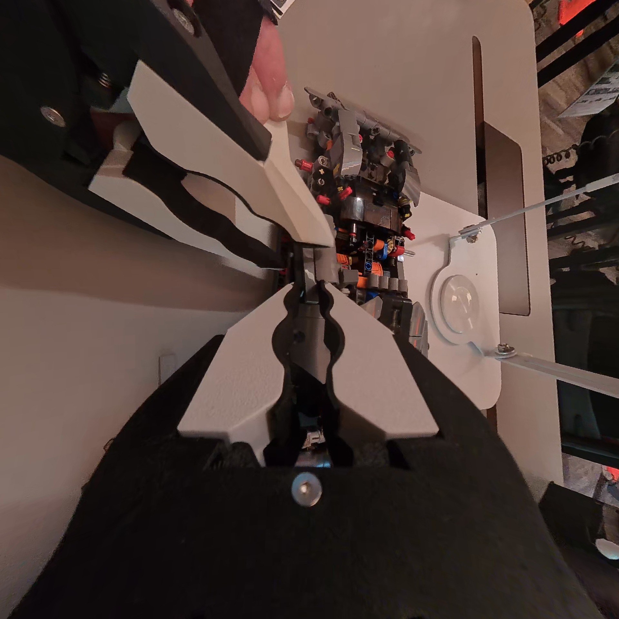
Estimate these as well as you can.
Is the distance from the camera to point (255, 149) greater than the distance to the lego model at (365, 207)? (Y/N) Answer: N
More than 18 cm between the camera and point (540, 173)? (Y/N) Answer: Y
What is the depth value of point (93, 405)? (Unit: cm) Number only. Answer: 14.1
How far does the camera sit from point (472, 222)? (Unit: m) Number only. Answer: 0.309
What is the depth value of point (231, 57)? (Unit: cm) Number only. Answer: 8.3
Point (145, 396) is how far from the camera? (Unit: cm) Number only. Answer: 15.1
